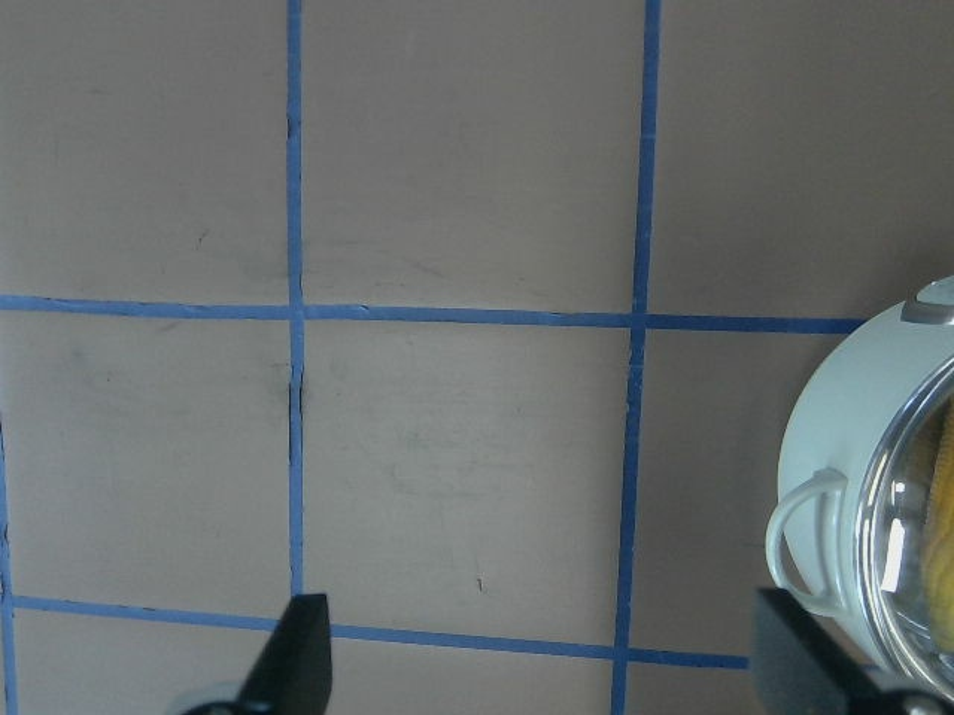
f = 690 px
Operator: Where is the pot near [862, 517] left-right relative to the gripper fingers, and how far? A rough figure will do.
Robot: About 17cm to the right.
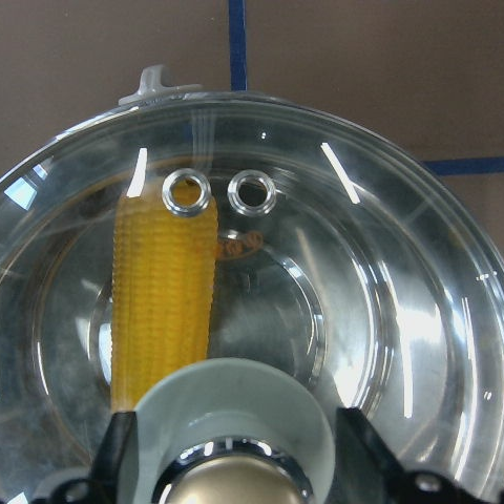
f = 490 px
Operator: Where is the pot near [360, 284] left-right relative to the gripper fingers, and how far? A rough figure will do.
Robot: About 7cm to the right.
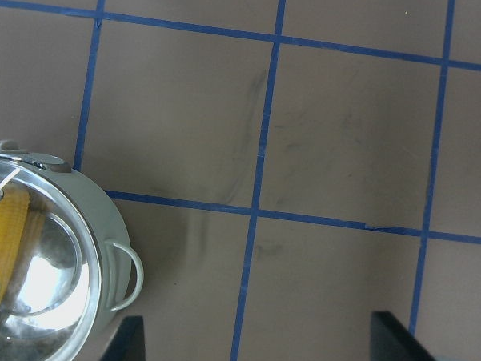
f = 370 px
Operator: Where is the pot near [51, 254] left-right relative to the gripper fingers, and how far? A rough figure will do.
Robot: About 23cm to the left.
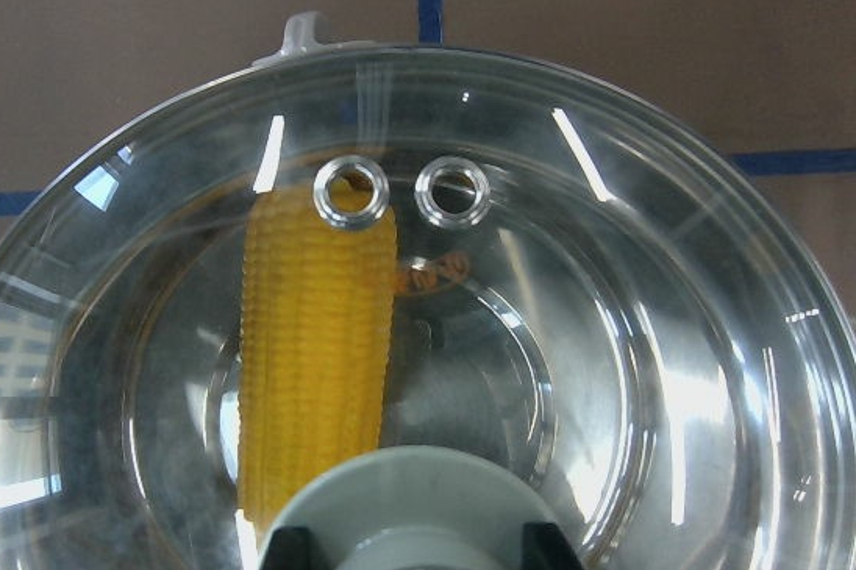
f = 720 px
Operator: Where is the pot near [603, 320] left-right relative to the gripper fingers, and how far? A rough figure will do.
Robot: About 7cm to the right.
